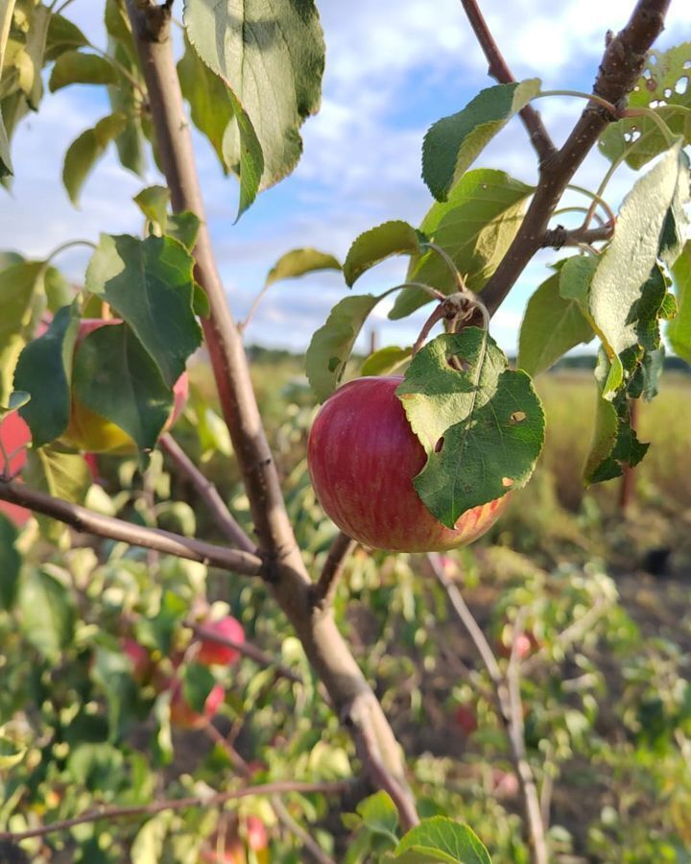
What would a ruler say the red apple at pixel (380, 472) is, lengthwise? Measure in centimetres. Roughly is fine. Number only. Answer: 7
Quick check: the green leaf at pixel (469, 423) wider than 2 cm? Answer: yep
What distance separates the thin twig at pixel (244, 650) from the green leaf at pixel (469, 423)? Measure in centimetres. Roughly is fine. Number only. Answer: 41
